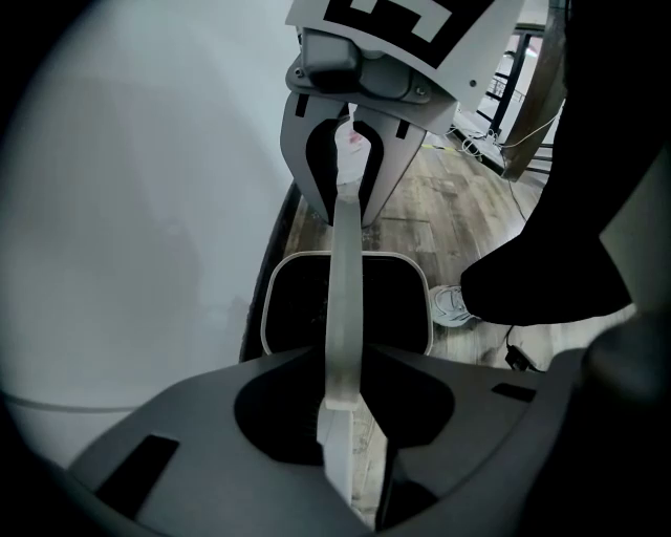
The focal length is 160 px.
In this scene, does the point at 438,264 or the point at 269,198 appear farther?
the point at 438,264

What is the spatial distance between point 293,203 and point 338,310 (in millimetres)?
608

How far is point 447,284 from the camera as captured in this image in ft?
1.57

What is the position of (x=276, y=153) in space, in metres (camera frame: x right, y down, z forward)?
(-0.193, -0.370, 0.426)

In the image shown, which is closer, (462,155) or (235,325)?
(235,325)

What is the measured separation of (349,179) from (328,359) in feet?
2.48

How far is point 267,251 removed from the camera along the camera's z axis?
0.47 meters

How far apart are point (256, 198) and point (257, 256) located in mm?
158

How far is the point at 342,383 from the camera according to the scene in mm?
94

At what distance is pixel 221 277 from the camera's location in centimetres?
28.8

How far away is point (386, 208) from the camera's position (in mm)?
622

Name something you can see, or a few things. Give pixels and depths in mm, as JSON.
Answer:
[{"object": "handle", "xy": [343, 282], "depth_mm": 110}, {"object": "bin", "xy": [269, 307], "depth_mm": 245}]

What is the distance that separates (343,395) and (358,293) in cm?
7.4

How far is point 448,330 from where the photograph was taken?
0.41 meters

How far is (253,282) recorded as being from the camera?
0.40 metres

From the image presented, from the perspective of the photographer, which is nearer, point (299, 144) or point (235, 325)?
point (299, 144)

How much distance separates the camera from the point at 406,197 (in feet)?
2.09

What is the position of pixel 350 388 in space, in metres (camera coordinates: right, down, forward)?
(0.010, 0.082, 0.093)
